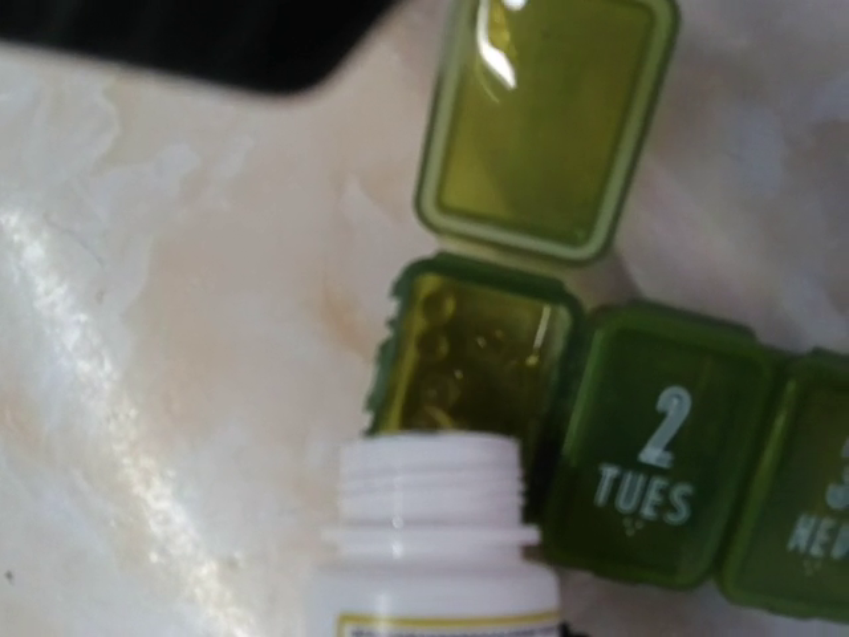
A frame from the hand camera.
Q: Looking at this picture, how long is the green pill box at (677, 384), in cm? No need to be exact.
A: 4 centimeters
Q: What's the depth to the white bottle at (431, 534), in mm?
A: 75 millimeters
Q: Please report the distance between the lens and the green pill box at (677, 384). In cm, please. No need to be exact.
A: 9 centimeters
